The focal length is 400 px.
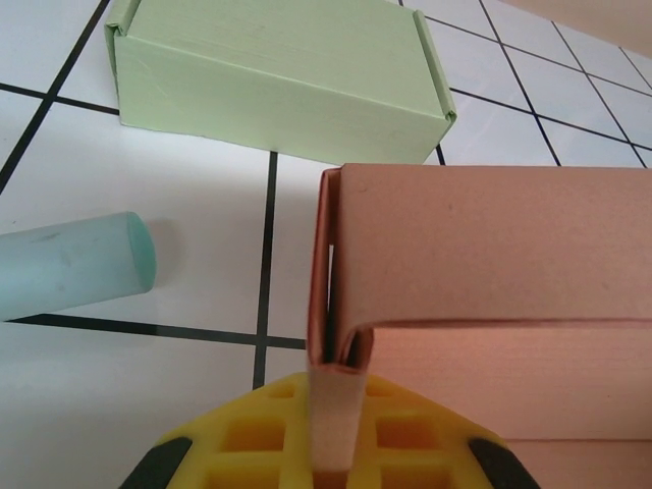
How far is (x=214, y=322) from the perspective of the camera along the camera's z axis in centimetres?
14.3

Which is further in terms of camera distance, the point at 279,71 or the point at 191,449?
the point at 279,71

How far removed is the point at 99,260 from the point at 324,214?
73 millimetres

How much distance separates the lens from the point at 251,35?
0.576 ft

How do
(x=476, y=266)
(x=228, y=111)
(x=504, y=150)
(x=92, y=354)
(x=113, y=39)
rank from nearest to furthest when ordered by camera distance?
(x=476, y=266) → (x=92, y=354) → (x=113, y=39) → (x=228, y=111) → (x=504, y=150)

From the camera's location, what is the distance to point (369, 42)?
206 millimetres

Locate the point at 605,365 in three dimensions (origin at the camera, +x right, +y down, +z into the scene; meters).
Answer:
(0.083, 0.035, 0.118)

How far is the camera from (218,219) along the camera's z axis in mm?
167

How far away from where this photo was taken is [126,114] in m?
0.174

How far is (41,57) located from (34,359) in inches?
5.68

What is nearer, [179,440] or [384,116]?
[179,440]

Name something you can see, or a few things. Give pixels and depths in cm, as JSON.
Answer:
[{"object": "teal cylinder", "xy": [71, 270], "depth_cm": 10.8}]

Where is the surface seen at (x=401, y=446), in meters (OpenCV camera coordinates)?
(0.014, 0.036, 0.071)

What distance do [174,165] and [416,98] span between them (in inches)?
4.54

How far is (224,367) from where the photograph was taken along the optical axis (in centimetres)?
13.6

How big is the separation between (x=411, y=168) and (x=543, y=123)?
29.3 cm

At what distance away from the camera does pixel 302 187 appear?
0.627ft

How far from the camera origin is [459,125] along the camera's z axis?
10.47 inches
